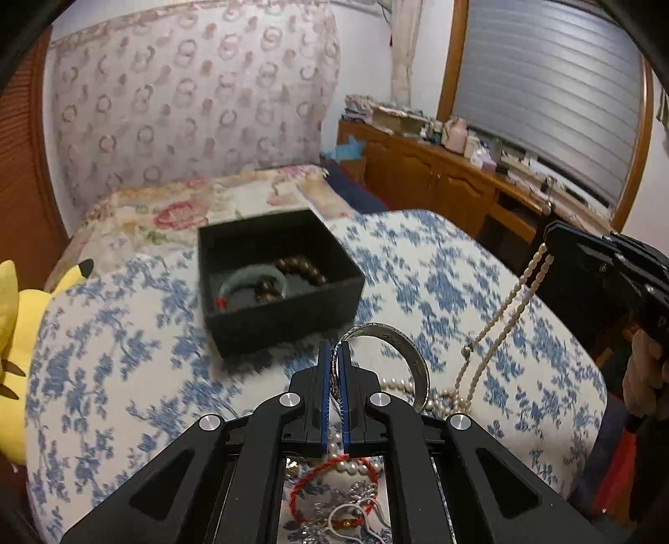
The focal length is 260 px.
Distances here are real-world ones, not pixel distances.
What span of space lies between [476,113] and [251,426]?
2.074 m

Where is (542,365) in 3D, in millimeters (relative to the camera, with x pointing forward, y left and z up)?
(219, -246, -95)

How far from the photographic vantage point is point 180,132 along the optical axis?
1.385 meters

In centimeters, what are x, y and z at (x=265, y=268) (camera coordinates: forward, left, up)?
(24.7, 6.8, 1.6)

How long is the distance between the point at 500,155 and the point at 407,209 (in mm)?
759

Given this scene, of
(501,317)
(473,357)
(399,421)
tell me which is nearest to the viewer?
(399,421)

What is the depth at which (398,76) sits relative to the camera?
1543mm

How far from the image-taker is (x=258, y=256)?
0.285m

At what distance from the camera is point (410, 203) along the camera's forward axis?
1.585m

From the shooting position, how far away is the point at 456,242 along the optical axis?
1.281 ft

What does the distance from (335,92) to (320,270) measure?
2.140m

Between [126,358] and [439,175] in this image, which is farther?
[439,175]

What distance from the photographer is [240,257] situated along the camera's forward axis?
10.81 inches

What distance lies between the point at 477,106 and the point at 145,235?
2111mm

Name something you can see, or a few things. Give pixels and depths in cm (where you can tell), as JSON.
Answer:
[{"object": "blue-flowered quilt", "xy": [439, 293], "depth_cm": 29.0}, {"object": "pale green bangle", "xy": [255, 283]}, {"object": "silver bangle", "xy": [402, 356]}, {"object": "pearl strand", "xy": [514, 319]}, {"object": "black box", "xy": [284, 322], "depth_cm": 19.8}]

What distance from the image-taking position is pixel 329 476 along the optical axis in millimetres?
140

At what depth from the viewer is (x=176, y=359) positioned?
187 millimetres

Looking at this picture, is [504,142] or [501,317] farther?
[504,142]
